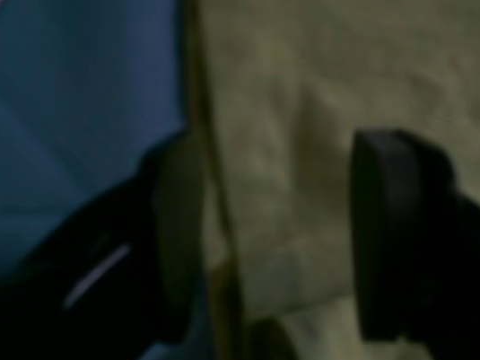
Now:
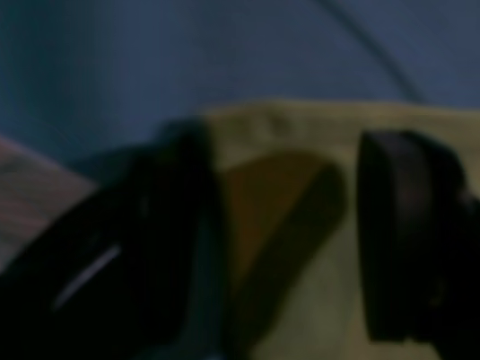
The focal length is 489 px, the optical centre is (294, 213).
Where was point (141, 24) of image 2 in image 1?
out of view
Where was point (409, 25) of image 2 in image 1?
out of view
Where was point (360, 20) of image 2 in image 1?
out of view
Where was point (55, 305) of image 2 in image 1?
on the gripper
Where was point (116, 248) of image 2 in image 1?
on the gripper
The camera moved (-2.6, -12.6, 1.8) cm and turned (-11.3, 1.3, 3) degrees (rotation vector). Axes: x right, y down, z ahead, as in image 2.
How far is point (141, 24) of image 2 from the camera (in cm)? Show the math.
Same point in image 1: out of view, so can't triangulate
Depth ≈ 11.0 cm
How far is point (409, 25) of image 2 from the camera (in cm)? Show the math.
Same point in image 1: out of view, so can't triangulate
Depth ≈ 12.3 cm
